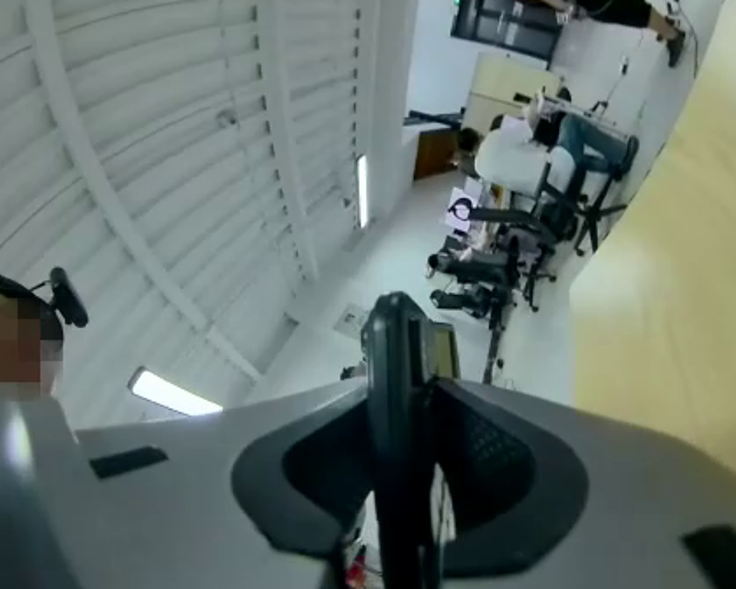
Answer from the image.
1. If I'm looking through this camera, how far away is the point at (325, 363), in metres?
I'd say 3.475 m.
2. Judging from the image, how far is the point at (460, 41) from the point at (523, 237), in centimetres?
roughly 656.5 cm
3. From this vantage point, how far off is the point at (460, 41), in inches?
I'd estimate 188.2 in.
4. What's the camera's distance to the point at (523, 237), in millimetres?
The point at (523, 237) sits about 2407 mm away.
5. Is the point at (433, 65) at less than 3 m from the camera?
no
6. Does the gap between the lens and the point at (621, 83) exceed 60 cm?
yes
